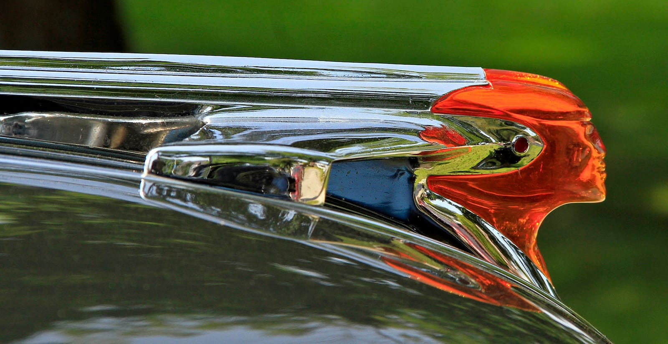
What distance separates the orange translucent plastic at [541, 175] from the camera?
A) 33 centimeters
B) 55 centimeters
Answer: A) 33 centimeters
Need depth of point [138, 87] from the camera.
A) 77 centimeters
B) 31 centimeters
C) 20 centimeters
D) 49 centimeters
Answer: B) 31 centimeters
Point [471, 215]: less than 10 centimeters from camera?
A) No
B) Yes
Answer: A) No
